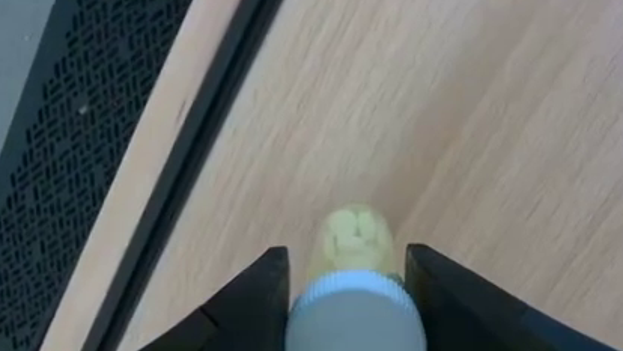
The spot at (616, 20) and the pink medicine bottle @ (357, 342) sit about 11.9 centimeters from each other.
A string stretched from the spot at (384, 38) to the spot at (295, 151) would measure 4.4 centimeters.
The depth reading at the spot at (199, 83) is 19.0 centimeters.
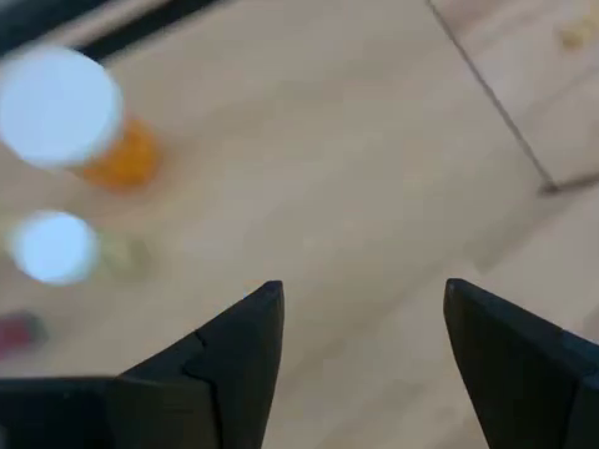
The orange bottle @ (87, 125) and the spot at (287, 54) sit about 12.5 centimeters from each other.
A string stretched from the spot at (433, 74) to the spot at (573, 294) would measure 18.8 centimeters.
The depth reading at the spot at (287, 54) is 23.9 centimeters.
